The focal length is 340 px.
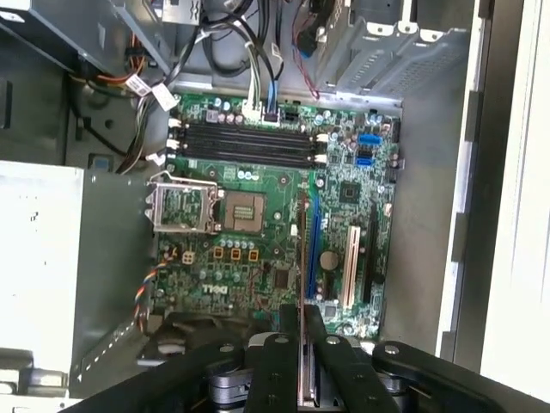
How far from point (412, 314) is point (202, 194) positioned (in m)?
0.228

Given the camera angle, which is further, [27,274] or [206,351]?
[27,274]

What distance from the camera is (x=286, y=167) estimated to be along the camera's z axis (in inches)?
14.10

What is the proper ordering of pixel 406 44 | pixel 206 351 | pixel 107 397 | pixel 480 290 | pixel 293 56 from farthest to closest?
pixel 293 56 → pixel 406 44 → pixel 480 290 → pixel 206 351 → pixel 107 397

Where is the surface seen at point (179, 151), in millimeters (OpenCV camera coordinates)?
(-97, -58, 341)

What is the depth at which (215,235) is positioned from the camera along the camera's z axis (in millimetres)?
360

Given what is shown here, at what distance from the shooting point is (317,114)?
35.7 cm

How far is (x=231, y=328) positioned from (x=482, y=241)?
206 mm

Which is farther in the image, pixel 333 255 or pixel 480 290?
pixel 333 255

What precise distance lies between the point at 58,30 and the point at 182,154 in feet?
0.472

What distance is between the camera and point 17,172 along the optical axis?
8.27 inches

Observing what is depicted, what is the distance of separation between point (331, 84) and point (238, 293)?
0.237 meters

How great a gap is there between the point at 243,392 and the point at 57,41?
282mm

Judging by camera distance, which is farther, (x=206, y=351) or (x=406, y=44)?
(x=406, y=44)

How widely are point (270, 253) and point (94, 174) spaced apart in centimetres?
19.3

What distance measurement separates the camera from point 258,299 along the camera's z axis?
36.6 cm

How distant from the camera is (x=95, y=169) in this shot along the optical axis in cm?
36.1

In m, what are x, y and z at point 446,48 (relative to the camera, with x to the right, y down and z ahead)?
(0.123, -0.116, 0.242)

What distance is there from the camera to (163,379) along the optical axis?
0.298ft

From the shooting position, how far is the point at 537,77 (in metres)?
0.210

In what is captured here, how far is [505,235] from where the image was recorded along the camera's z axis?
21.0 cm

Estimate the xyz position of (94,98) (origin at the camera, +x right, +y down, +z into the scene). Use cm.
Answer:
(-19.2, -11.8, 35.7)

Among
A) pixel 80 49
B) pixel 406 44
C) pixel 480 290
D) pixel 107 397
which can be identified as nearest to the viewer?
pixel 107 397
